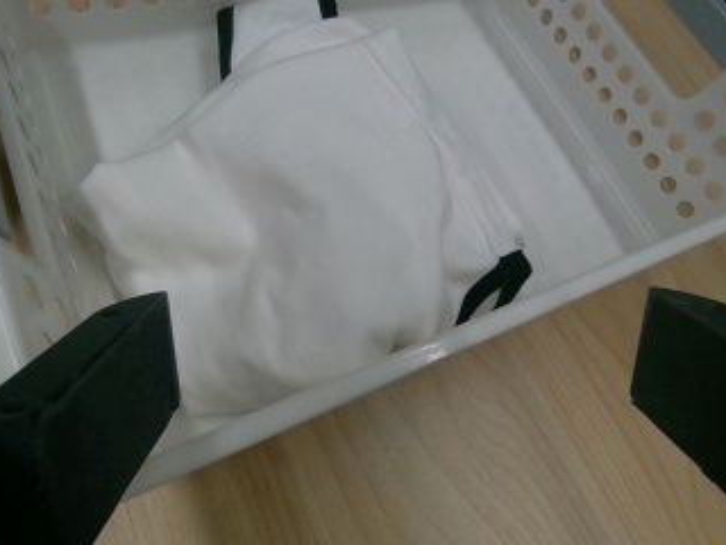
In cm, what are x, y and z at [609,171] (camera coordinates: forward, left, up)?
(27.3, -13.6, 5.6)

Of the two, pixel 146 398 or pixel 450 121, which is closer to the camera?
pixel 146 398

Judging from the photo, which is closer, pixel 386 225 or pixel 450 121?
pixel 386 225

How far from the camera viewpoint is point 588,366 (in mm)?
225

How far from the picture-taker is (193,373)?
0.543 feet

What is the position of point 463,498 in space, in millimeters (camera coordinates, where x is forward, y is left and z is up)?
(188, -39, -86)

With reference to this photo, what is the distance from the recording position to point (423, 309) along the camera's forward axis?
16.2 centimetres

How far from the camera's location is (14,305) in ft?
0.335

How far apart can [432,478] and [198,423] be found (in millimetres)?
89

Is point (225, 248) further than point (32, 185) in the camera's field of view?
Yes

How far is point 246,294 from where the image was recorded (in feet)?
0.549

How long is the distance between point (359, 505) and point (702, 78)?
1.195ft

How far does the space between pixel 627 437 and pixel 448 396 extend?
8.4cm

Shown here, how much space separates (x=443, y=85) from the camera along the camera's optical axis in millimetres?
276

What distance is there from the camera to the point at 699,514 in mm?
209

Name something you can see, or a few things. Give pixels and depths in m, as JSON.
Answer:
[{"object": "white perforated basket", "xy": [674, 148], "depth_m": 0.247}, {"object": "folded white cloth", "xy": [296, 216], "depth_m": 0.167}]

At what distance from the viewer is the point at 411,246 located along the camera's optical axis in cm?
16.7

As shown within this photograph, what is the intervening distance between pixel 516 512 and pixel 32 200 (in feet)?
0.654
